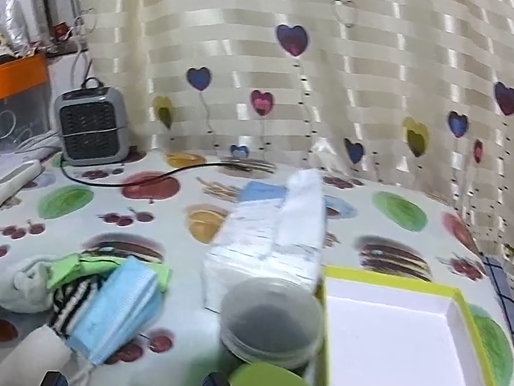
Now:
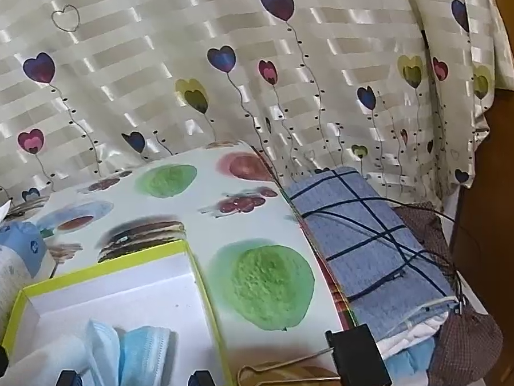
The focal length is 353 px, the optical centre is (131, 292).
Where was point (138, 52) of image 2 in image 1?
[390, 76]
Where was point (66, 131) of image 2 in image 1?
[294, 109]
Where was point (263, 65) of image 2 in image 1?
[477, 143]
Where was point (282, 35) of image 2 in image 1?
[498, 126]
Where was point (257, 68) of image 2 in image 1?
[473, 144]
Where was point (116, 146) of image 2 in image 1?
[334, 145]
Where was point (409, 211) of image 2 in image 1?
out of view
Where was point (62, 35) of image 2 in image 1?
[333, 24]
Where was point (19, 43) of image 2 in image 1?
[284, 6]
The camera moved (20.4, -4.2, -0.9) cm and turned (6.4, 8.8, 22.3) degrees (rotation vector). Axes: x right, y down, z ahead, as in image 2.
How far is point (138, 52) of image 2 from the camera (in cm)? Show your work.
Match in image 1: (390, 76)
Lens distortion: too large to triangulate
Estimated depth ≈ 51.0 cm
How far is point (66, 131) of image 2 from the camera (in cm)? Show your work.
Match in image 1: (294, 109)
Lens distortion: too large to triangulate
Estimated depth ≈ 62.5 cm
